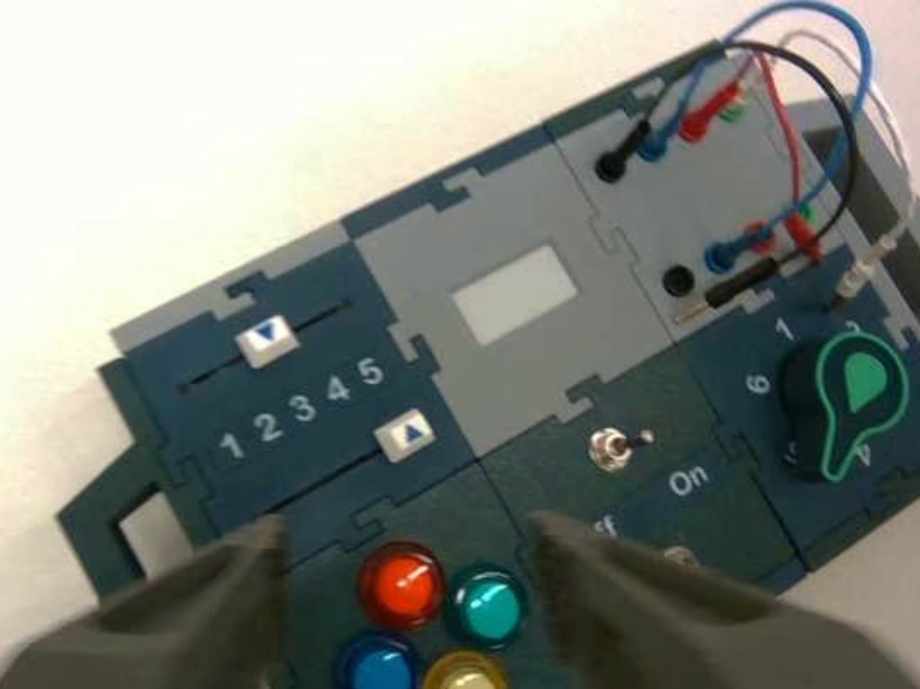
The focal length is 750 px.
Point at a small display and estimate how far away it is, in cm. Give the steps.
Pixel: (526, 297)
Edge pixels: (500, 267), (530, 323)
Size in pixels = √((530 − 500)² + (323 − 267)²) = 64 px
Real size ≈ 2.6 cm
Depth = focal length × real size / size in pixels = 750 × 2.6 / 64 = 30.5 cm
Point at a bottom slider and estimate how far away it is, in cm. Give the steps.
Pixel: (408, 436)
Edge pixels: (381, 450), (428, 422)
Size in pixels = √((428 − 381)² + (450 − 422)²) = 55 px
Real size ≈ 2.0 cm
Depth = focal length × real size / size in pixels = 750 × 2.0 / 55 = 27.3 cm
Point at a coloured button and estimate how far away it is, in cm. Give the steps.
Pixel: (401, 588)
Edge pixels: (401, 540), (401, 629)
Size in pixels = 629 − 540 = 89 px
Real size ≈ 3.2 cm
Depth = focal length × real size / size in pixels = 750 × 3.2 / 89 = 27.0 cm
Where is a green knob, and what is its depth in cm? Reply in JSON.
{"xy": [852, 403], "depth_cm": 29.2}
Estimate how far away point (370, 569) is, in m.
0.272
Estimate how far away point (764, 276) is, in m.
0.278
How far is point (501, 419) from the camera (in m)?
0.292
